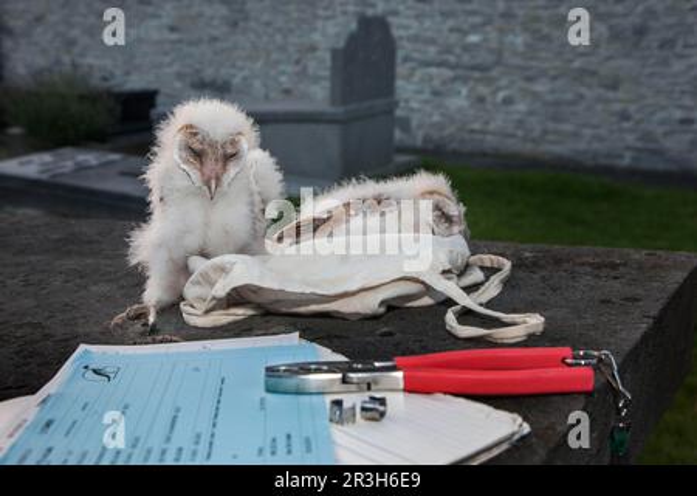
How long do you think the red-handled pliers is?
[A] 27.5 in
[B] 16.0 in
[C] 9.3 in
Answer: [C]
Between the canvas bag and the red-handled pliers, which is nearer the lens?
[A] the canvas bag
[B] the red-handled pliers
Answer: [B]
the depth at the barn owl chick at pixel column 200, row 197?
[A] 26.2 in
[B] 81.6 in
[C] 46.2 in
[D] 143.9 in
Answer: [C]
